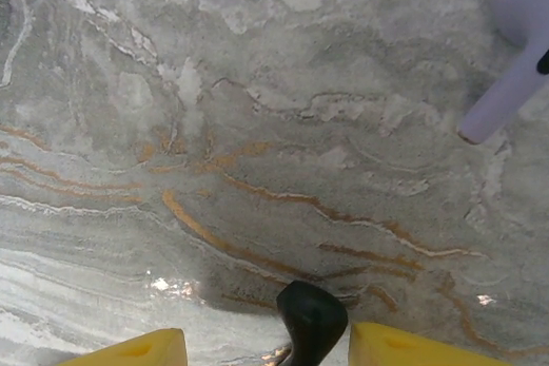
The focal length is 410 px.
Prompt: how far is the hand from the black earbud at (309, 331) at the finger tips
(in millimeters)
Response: 10

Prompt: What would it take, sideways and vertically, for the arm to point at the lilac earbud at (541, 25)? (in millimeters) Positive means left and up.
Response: (-43, 68)

